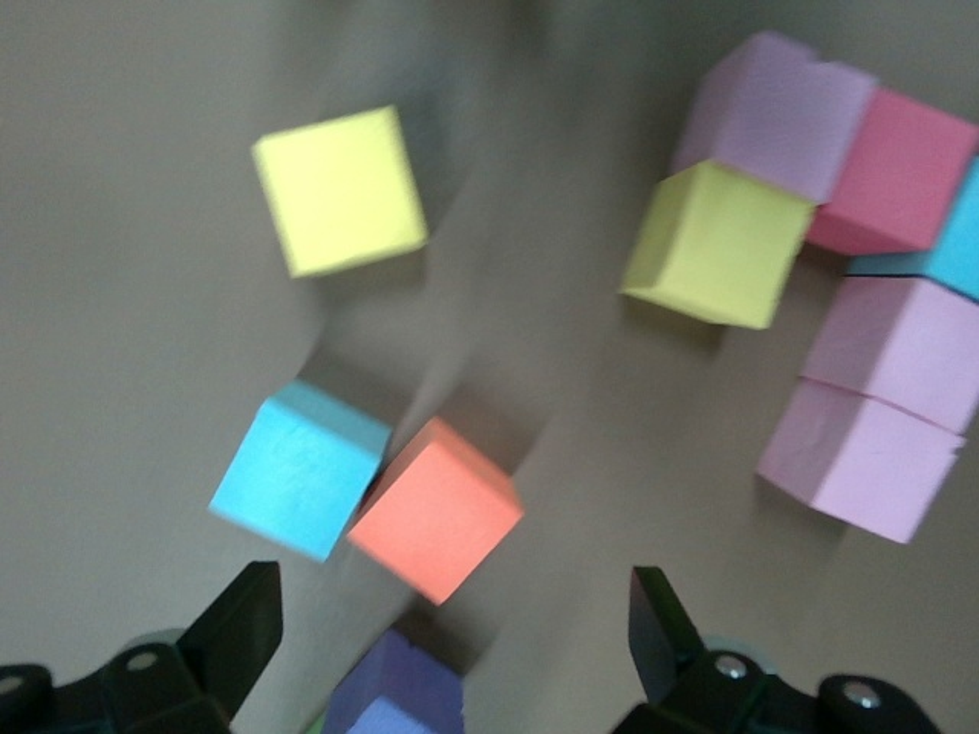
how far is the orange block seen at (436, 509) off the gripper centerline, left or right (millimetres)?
Left: 18 millimetres

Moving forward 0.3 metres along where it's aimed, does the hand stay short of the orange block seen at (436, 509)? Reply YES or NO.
NO

